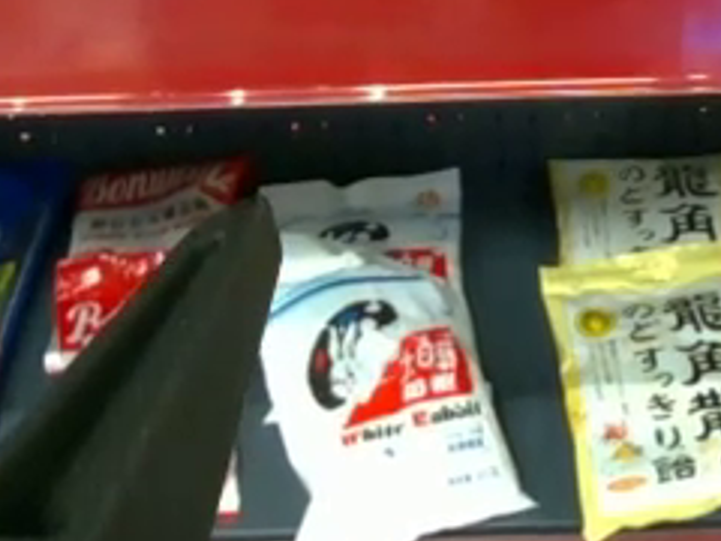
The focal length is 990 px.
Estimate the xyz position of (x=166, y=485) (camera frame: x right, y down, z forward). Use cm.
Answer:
(-1.8, 2.0, 9.9)

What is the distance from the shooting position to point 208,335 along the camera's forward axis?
11.1cm

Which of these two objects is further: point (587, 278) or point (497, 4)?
point (587, 278)

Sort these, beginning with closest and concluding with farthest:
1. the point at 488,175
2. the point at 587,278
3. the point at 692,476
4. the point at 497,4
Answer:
the point at 497,4, the point at 692,476, the point at 587,278, the point at 488,175

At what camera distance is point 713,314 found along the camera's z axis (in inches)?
20.46

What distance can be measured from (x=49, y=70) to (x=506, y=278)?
14.61 inches

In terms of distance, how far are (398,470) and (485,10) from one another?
11.94 inches

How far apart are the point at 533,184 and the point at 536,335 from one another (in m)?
0.113

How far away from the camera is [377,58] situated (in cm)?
23.1

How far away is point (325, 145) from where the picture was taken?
63.4 centimetres

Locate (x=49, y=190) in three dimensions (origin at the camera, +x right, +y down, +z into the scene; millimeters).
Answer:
(-184, -49, 663)

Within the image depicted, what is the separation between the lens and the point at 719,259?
0.544m

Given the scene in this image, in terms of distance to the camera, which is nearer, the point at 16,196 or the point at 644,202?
the point at 644,202

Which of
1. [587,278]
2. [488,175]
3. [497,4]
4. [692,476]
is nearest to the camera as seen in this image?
[497,4]

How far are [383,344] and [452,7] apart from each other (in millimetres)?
300

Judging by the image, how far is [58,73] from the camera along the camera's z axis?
24.6cm

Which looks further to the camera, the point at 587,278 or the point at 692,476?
the point at 587,278

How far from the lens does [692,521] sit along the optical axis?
0.469m

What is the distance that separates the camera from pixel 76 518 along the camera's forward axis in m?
0.088

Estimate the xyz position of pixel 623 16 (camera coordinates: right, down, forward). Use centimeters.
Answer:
(5.9, -5.7, 21.7)

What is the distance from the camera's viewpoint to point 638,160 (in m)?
0.599

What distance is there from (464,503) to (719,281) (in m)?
0.193

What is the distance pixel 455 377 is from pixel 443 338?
0.021 metres
